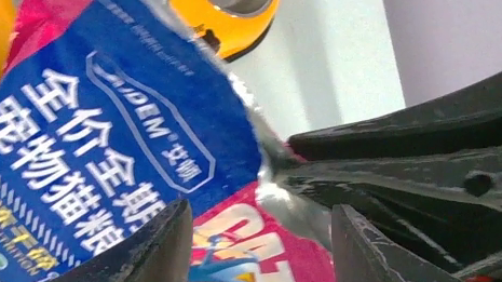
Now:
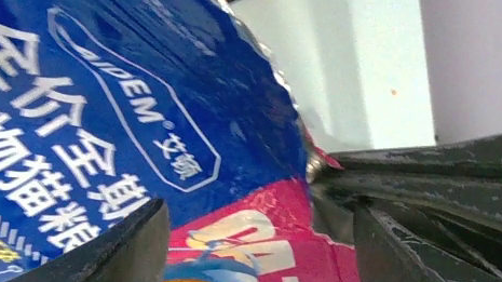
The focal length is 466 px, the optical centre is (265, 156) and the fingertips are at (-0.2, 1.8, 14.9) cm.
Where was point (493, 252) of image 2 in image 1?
[424, 226]
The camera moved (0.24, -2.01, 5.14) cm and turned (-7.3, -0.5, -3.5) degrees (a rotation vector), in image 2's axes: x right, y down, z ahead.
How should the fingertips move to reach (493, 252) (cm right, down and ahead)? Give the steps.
In image 1: (424, 226)
Lens distortion: small
Without the rotation = (424, 226) rotated by (7.3, 0.5, 3.5) degrees = (424, 176)
Shift in y = 176 - 252 = -76 px
Pixels from centre = 176 - 156 = 20 px
Depth = (focal length * move down - pixels from centre * move ahead) / shift = (466 * (-2.01) - 20 * 5.14) / (-76) = (-936.66 - 102.8) / (-76) = -1039.46 / (-76) = 13.7 cm
Right of the camera = (x - centre x) * depth / focal length = (493 - 265) * 13.7 / 466 = 6.7 cm
Down from the camera = (y - centre y) * depth / focal length = (252 - 156) * 13.7 / 466 = 2.8 cm
Offset = (right, down, depth) - fingertips = (6.7, 2.8, 13.7) - (-0.2, 1.8, 14.9) = (6.9, 1.0, -1.2) cm
Would closing now pinch that exact spot? no
